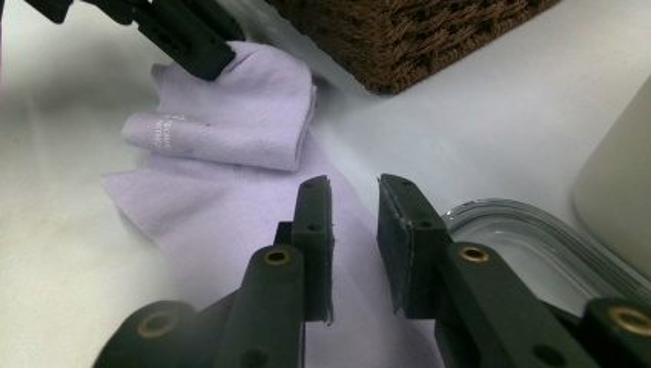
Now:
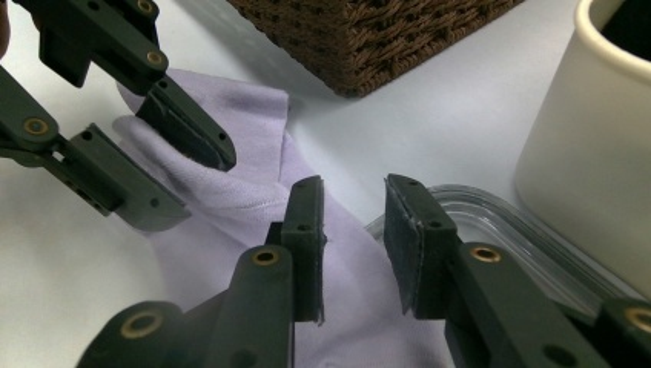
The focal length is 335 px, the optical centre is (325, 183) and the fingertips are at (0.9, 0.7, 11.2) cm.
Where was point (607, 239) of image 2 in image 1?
out of view
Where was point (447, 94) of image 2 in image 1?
[492, 94]
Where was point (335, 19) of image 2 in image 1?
[374, 6]
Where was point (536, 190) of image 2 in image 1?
[603, 211]
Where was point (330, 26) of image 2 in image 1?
[367, 14]
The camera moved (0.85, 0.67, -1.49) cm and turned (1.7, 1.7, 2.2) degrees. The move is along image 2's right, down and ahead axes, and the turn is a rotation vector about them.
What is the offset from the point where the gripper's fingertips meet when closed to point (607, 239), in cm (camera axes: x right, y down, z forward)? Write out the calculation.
Match in image 1: out of view, so can't triangulate
Estimated depth ~ 10.9 cm
Right of the camera = (x - centre x) * depth / focal length = (607 - 325) * 10.9 / 335 = 9.2 cm
Down from the camera = (y - centre y) * depth / focal length = (239 - 183) * 10.9 / 335 = 1.8 cm
Offset = (right, down, depth) - fingertips = (9.2, 1.8, 10.9) - (0.9, 0.7, 11.2) = (8.3, 1.1, -0.3) cm
Between the fingers? no
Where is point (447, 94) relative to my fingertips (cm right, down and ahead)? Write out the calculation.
Match in image 1: (492, 94)
Lens distortion: small
Corrected for the turn = (492, 94) rotated by (-1.7, -1.7, -2.2) degrees = (475, 100)
Disparity in x = 475 - 447 = 28 px
Pixels from centre = 475 - 325 = 150 px
Depth = (focal length * move right - pixels from centre * move ahead) / disparity = (335 * 0.85 - 150 * (-1.49)) / 28 = (284.75 - (-223.5)) / 28 = 508.25 / 28 = 18.2 cm
Right of the camera = (x - centre x) * depth / focal length = (447 - 325) * 18.2 / 335 = 6.6 cm
Down from the camera = (y - centre y) * depth / focal length = (94 - 183) * 18.2 / 335 = -4.8 cm
Offset = (right, down, depth) - fingertips = (6.6, -4.8, 18.2) - (0.9, 0.7, 11.2) = (5.7, -5.5, 7.0) cm
Between the fingers? no
